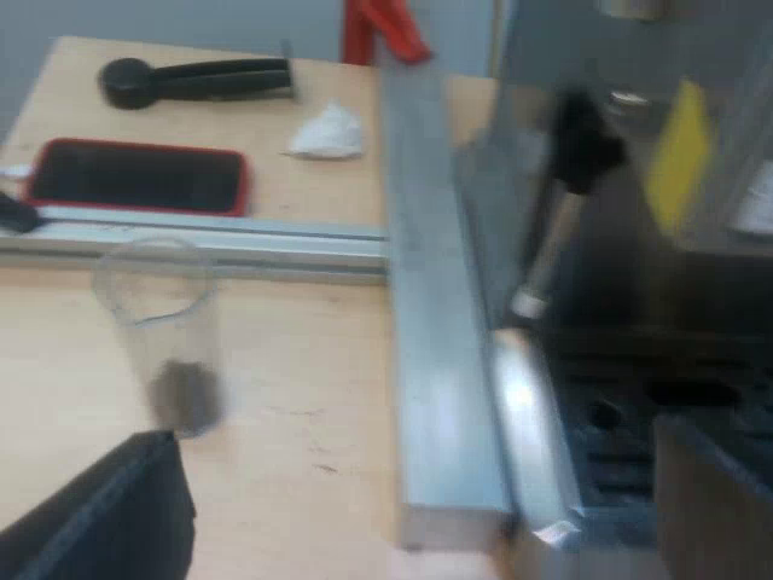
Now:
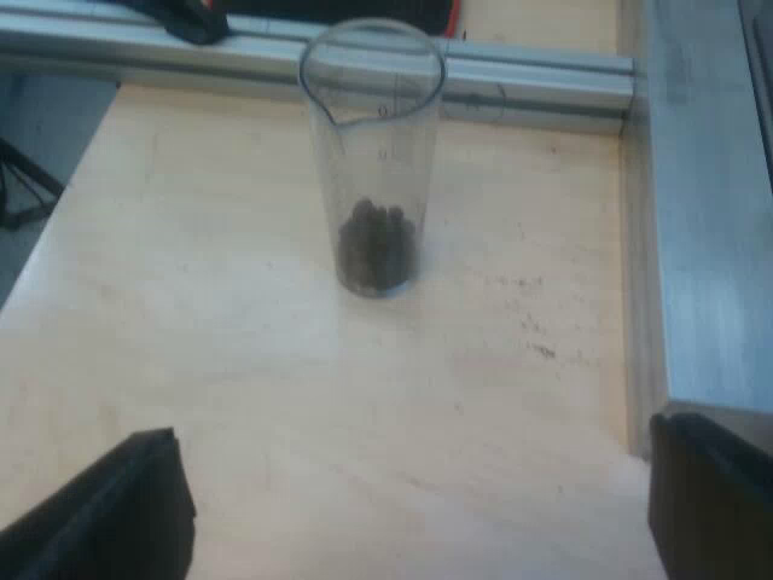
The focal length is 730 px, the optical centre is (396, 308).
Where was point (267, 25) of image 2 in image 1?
[80, 212]
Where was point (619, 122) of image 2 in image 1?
[379, 276]
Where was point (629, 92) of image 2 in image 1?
[379, 255]
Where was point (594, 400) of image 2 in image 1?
[367, 505]
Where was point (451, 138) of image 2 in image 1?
[247, 295]
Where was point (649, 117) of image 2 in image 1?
[393, 278]
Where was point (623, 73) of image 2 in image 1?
[377, 239]
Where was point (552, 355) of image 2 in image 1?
[334, 472]
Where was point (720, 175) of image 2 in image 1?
[444, 321]
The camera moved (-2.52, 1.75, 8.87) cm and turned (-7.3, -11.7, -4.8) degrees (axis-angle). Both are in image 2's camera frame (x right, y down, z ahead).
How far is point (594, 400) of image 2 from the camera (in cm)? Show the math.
In image 1: (367, 505)
Lens distortion: small
With the camera's turn undone = (367, 505) rotated by (7.3, 11.7, 4.8) degrees = (504, 413)
Shift in x = 504 − 594 = -90 px
Pixels from centre = 504 − 396 = 108 px
Depth = (focal length × move right − pixels from centre × move ahead) / shift = (730 × (-2.52) − 108 × 8.87) / (-90) = (-1839.6 − 957.96) / (-90) = -2797.56 / (-90) = 31.1 cm
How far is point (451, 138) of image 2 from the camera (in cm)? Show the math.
In image 1: (247, 295)
Lens distortion: small
With the camera's turn undone = (247, 295) rotated by (7.3, 11.7, 4.8) degrees = (403, 196)
Shift in y = 196 − 138 = 58 px
Pixels from centre = 196 − 308 = -112 px
Depth = (focal length × move down − pixels from centre × move ahead) / shift = (730 × 1.75 − (-112) × 8.87) / 58 = (1277.5 − (-993.44)) / 58 = 2270.94 / 58 = 39.2 cm
